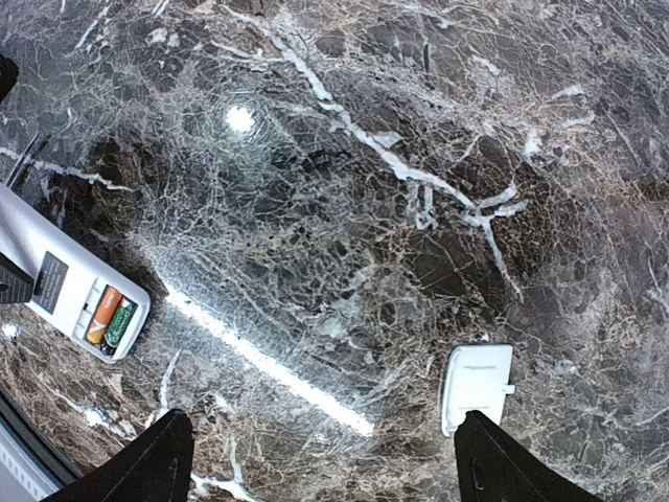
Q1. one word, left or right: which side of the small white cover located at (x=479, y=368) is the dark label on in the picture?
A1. left

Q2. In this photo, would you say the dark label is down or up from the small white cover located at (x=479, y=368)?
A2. up

